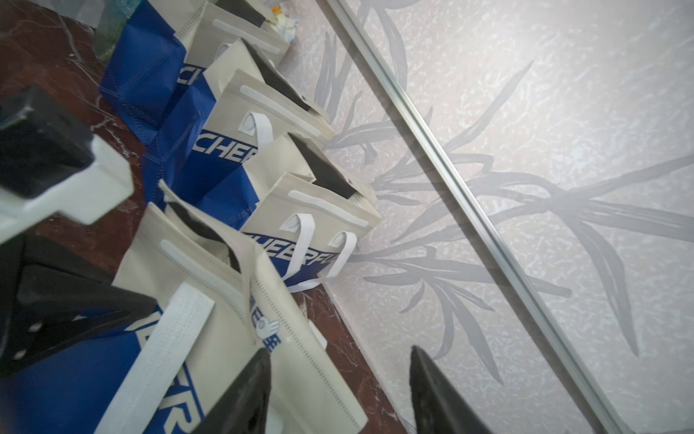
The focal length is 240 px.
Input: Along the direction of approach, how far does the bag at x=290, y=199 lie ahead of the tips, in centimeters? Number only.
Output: 18.2
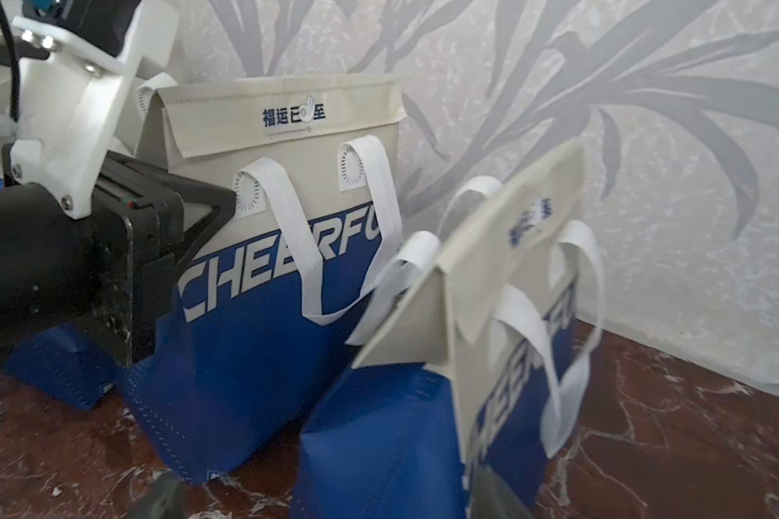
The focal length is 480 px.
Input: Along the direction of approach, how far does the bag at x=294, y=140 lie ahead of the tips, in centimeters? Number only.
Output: 23.5
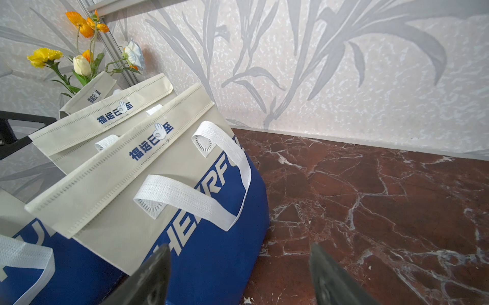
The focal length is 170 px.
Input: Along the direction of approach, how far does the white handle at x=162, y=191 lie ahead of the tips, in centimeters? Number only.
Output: 7.2
